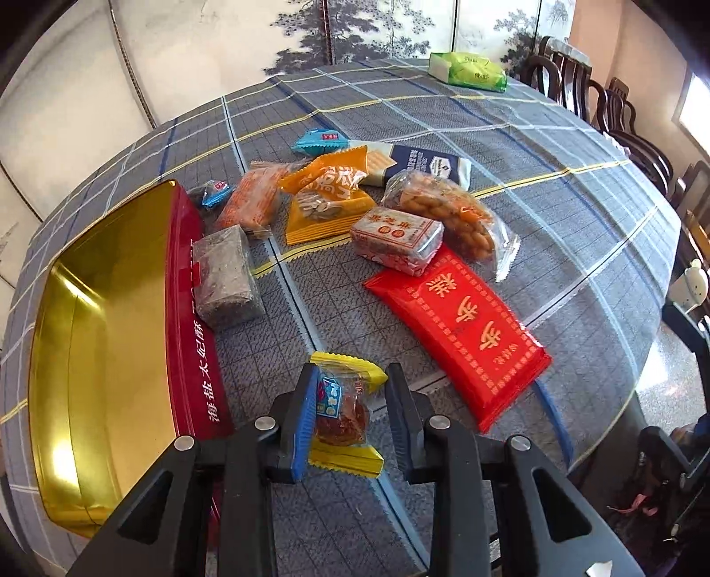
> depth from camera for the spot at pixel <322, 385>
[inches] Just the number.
4.4
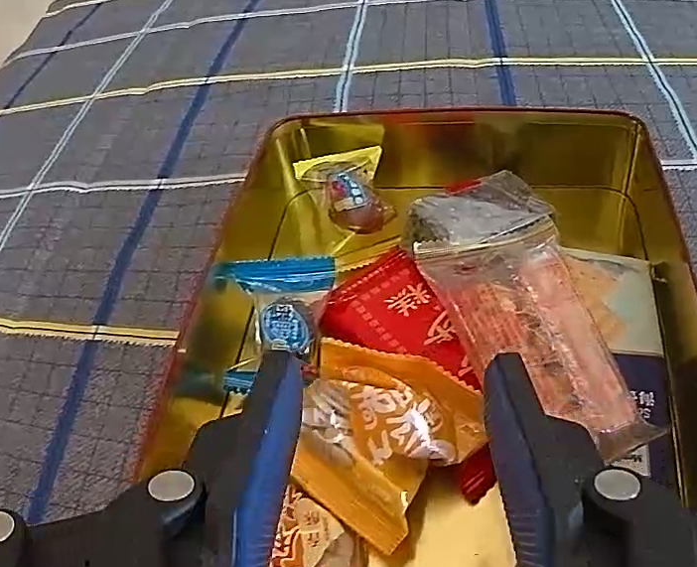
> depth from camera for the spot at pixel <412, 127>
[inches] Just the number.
10.8
